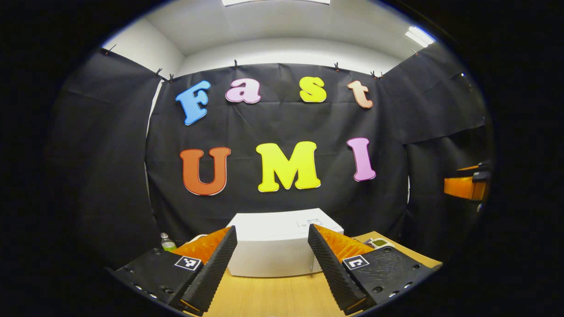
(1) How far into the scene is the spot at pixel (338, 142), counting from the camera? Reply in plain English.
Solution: The spot at pixel (338, 142) sits 0.821 meters from the camera.
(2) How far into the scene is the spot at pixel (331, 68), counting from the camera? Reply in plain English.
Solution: The spot at pixel (331, 68) sits 0.898 meters from the camera.
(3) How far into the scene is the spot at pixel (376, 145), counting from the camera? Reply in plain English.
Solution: The spot at pixel (376, 145) sits 0.812 meters from the camera.
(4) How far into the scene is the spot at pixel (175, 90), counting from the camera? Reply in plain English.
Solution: The spot at pixel (175, 90) sits 0.721 meters from the camera.
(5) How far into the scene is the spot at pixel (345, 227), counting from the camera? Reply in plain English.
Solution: The spot at pixel (345, 227) sits 0.732 meters from the camera.
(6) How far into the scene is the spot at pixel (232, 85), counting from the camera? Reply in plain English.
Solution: The spot at pixel (232, 85) sits 0.800 meters from the camera.
